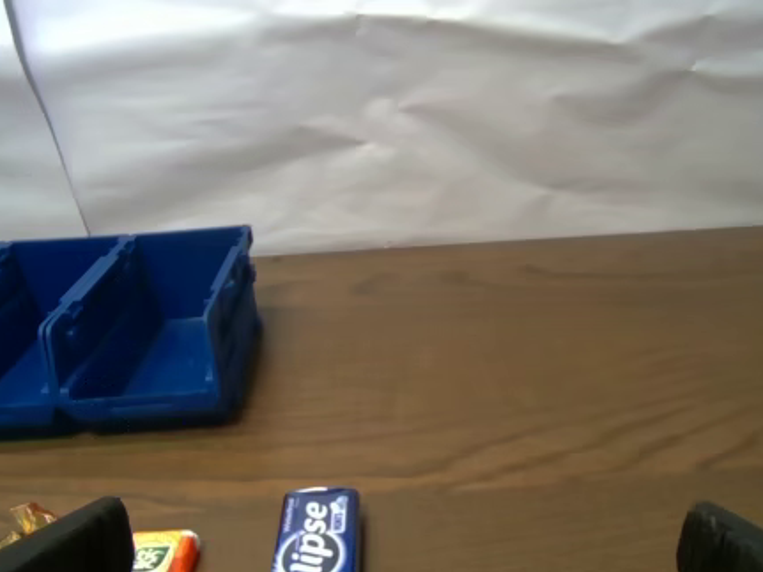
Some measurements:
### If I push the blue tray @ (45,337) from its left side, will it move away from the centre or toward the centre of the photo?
Toward the centre

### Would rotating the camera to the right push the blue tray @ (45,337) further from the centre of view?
Yes

